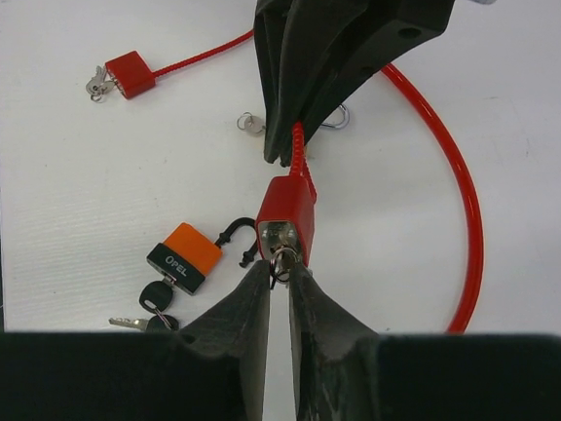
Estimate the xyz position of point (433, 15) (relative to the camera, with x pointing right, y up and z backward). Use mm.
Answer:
(52, 66, -129)

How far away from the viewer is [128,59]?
344 mm

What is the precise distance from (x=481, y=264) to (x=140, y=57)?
1.216 ft

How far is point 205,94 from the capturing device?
1.212 feet

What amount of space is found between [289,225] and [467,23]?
0.469 meters

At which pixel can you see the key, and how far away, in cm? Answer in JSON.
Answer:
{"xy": [283, 262], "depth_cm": 14.7}

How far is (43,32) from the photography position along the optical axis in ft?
1.174

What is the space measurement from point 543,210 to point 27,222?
0.496 m

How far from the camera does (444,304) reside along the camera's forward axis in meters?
0.347

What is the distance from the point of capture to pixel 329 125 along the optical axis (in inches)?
15.05

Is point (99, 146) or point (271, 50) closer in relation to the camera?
point (271, 50)

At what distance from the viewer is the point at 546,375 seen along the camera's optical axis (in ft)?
0.104

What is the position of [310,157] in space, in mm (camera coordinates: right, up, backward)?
(29, 51, -369)

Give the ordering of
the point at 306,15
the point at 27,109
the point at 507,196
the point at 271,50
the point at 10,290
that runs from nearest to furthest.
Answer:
the point at 306,15 → the point at 271,50 → the point at 10,290 → the point at 27,109 → the point at 507,196

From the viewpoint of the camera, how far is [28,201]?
0.305 meters

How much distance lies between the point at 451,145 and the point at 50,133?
0.383 metres

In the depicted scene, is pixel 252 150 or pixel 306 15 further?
pixel 252 150

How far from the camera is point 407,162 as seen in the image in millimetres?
391
